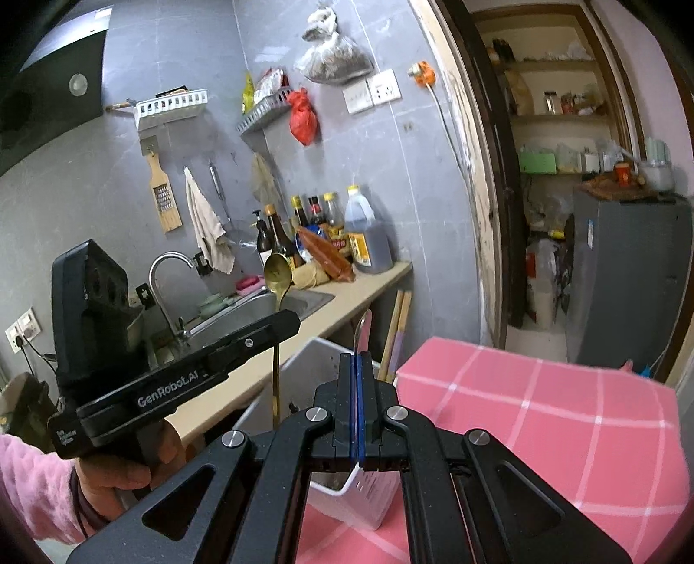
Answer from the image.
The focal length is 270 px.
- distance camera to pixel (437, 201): 61.9 centimetres
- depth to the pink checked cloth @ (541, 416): 21.8 centimetres
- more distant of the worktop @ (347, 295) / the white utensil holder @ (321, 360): the worktop
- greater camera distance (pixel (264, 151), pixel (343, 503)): pixel (264, 151)
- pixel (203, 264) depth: 80.6 centimetres
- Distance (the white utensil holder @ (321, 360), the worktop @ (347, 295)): 44.7 centimetres
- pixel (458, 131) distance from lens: 49.7 centimetres
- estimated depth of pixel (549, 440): 19.0 centimetres
